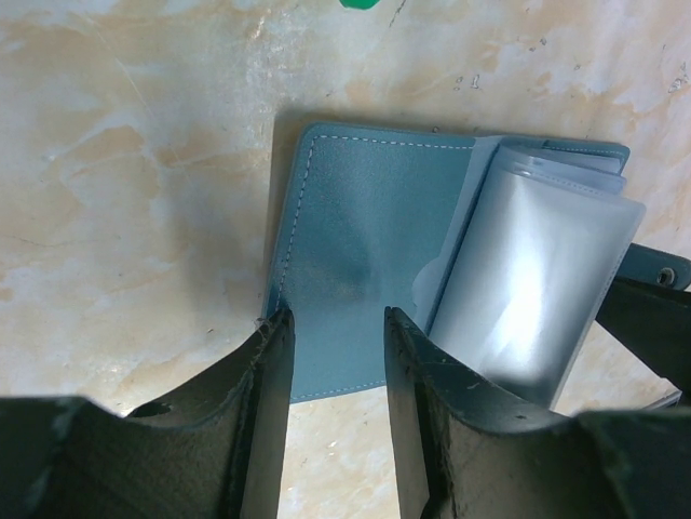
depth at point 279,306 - 146 millimetres.
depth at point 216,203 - 123 millimetres.
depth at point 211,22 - 102 millimetres.
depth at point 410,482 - 93 millimetres.
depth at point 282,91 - 117 millimetres.
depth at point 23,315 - 112 millimetres.
